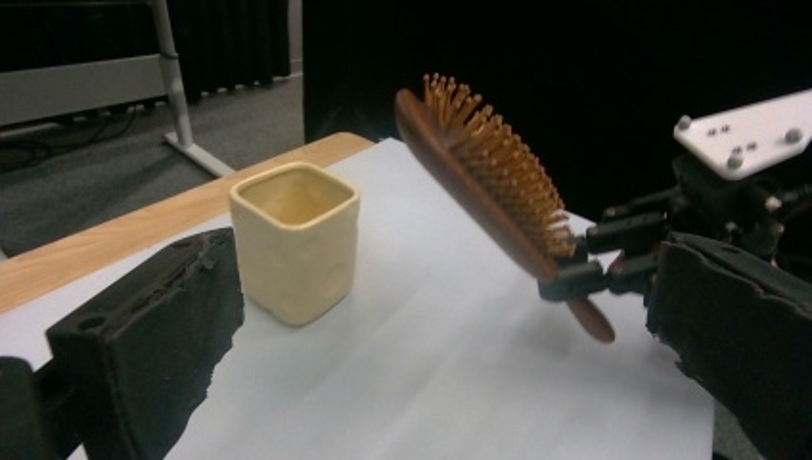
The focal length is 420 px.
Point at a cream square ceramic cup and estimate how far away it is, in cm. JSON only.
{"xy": [297, 238], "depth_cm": 29.5}
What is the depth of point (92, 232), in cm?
44.5
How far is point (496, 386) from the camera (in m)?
0.336
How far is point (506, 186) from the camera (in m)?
0.214
